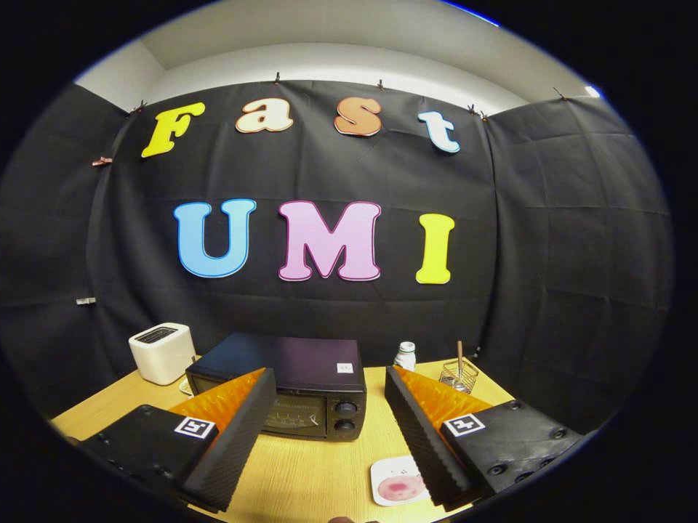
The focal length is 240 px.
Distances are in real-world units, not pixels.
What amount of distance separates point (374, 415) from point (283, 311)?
0.503m

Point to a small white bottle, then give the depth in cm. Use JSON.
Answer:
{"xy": [405, 356], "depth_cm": 51.3}

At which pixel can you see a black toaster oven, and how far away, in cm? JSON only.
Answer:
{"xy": [291, 396], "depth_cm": 31.5}

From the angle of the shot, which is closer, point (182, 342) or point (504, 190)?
point (182, 342)

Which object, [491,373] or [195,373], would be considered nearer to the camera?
[195,373]

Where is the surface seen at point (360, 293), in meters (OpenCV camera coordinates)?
(0.044, 0.129, 0.846)

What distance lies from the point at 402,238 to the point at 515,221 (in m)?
0.594

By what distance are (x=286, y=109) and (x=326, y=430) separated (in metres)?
1.213

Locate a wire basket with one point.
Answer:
(456, 379)

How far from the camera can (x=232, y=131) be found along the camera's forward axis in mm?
744

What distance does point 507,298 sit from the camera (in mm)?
909

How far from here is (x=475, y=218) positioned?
3.117ft

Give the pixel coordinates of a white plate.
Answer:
(398, 483)

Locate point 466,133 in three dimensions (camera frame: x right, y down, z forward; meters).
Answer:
(0.622, -0.769, 0.957)

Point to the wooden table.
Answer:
(305,472)

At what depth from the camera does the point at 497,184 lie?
98.1 centimetres

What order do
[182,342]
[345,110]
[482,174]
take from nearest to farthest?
[182,342], [345,110], [482,174]

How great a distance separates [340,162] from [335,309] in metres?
0.624

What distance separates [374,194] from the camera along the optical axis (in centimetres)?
85.5

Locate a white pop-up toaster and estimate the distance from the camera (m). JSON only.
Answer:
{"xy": [161, 352], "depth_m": 0.434}

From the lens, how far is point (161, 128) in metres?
0.668

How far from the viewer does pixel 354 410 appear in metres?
0.311

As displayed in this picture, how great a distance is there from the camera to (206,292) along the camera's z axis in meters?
0.739
